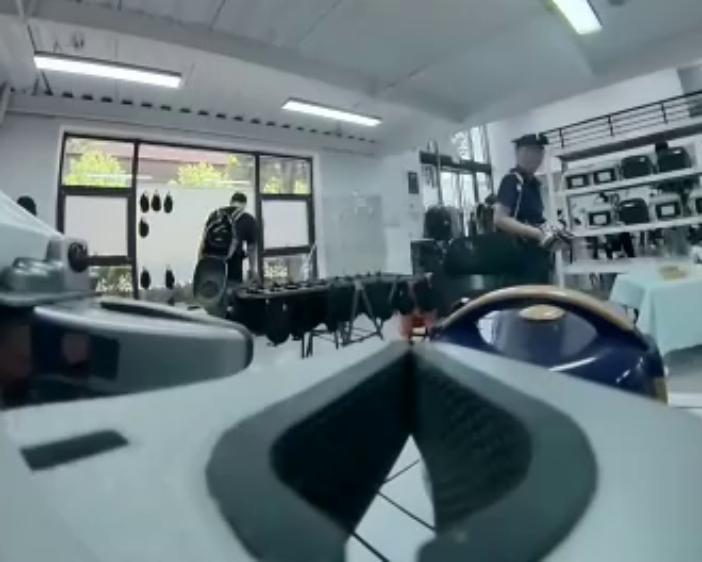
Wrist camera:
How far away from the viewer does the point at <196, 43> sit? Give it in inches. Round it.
Depth: 78 in.
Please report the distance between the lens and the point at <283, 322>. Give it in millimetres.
1840 mm from the camera.
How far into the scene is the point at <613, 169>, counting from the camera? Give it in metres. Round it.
Looks like 2.22 m.
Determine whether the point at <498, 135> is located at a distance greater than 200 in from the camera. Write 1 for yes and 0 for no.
1
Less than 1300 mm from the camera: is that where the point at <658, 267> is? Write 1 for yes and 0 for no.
0
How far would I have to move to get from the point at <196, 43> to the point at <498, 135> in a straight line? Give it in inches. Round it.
roughly 255 in
